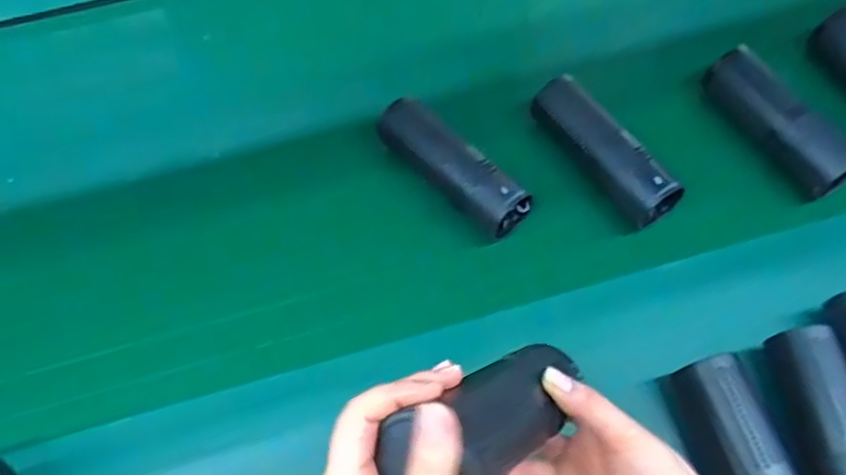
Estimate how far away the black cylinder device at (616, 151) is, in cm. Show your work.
Edges: (542, 87), (664, 213)
Physical size ≈ 16.6 cm
Apparent size = √((664 − 542)² + (213 − 87)²) = 175 px
Focal length ≈ 690 px
Distance = focal length × physical size / apparent size = 690 × 16.6 / 175 = 65.5 cm
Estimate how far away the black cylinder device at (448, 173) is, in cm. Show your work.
Edges: (388, 107), (518, 224)
Physical size ≈ 16.5 cm
Apparent size = √((518 − 388)² + (224 − 107)²) = 175 px
Distance = focal length × physical size / apparent size = 690 × 16.5 / 175 = 65.1 cm
